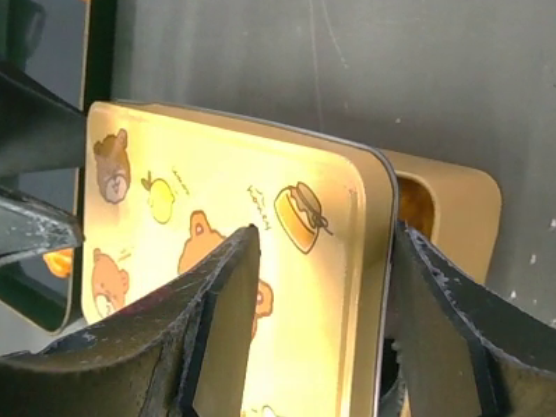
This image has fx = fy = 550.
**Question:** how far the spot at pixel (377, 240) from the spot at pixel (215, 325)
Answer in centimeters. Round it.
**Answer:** roughly 6 cm

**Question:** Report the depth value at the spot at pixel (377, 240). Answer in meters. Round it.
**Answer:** roughly 0.14 m

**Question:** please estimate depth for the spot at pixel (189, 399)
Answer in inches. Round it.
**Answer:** roughly 3 in

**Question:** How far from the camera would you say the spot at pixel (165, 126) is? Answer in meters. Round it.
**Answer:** roughly 0.22 m

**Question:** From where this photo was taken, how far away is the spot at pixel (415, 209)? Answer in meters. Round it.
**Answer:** roughly 0.17 m

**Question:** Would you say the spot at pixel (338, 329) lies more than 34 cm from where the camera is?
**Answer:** nope

